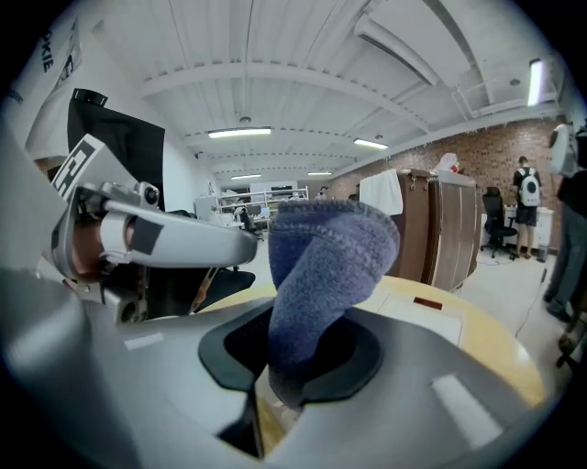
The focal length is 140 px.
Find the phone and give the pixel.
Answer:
(427, 303)

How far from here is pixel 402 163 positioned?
3.221 m

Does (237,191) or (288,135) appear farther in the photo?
(237,191)

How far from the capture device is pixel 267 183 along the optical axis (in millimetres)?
5014

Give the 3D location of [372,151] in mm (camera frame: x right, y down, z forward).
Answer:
(2709, -2721, 4065)

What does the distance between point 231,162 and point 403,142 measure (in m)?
5.440

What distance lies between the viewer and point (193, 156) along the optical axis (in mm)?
2840

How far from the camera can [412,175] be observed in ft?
1.719

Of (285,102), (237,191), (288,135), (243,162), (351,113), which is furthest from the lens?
(237,191)

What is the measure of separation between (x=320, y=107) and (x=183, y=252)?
3153 millimetres

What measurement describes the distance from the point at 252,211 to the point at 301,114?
138.74 inches

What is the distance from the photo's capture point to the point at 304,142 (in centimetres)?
349.9

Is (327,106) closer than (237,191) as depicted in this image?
Yes

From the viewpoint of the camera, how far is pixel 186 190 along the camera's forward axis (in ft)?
8.144

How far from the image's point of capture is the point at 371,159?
429.4 cm

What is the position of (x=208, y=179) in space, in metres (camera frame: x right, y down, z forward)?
(-2.597, -1.485, 3.612)

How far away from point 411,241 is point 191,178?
396.6 centimetres

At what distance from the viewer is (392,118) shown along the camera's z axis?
2.208m

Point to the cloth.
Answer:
[324,267]
